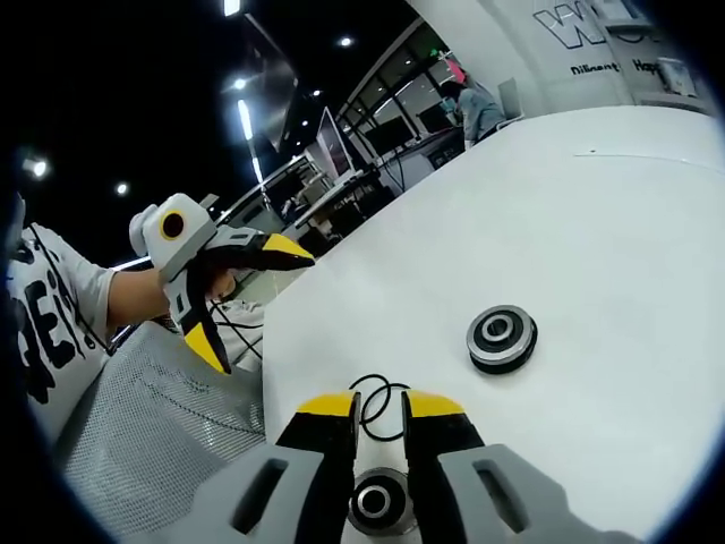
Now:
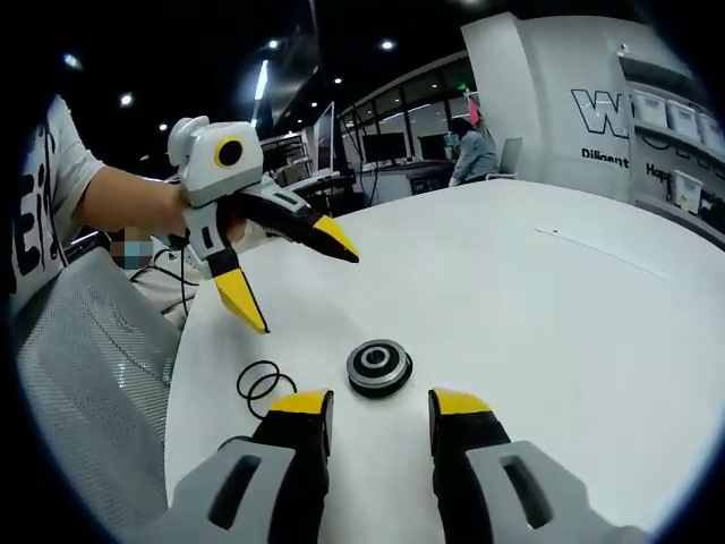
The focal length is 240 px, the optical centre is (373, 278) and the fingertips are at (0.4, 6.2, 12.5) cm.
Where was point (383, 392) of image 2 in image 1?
[511, 366]
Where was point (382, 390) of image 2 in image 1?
[509, 364]
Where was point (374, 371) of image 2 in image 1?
[499, 343]
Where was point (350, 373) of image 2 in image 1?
[472, 351]
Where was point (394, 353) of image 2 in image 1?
[517, 318]
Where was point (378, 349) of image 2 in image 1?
[499, 318]
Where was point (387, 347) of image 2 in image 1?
[508, 313]
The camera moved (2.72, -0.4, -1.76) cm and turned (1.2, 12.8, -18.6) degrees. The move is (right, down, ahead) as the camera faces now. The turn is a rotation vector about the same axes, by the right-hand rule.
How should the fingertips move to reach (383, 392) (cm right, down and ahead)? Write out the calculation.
Match in image 1: (511, 366)
Lens distortion: too large to triangulate
Depth by eye ≈ 14.2 cm
Right of the camera ≈ 0.7 cm
Down from the camera ≈ 7.4 cm
Offset = (right, down, depth) - fingertips = (0.7, 7.4, 14.2) - (0.4, 6.2, 12.5) = (0.3, 1.2, 1.7) cm
If I closed now, would that point be between the fingertips? no
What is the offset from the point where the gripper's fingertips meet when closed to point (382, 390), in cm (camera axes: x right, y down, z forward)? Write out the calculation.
Match in image 1: (509, 364)
Lens distortion: too large to triangulate
Depth by eye ≈ 14.1 cm
Right of the camera ≈ 0.5 cm
Down from the camera ≈ 7.2 cm
Offset = (right, down, depth) - fingertips = (0.5, 7.2, 14.1) - (0.4, 6.2, 12.5) = (0.1, 1.0, 1.6) cm
If I closed now, would that point be between the fingertips? no
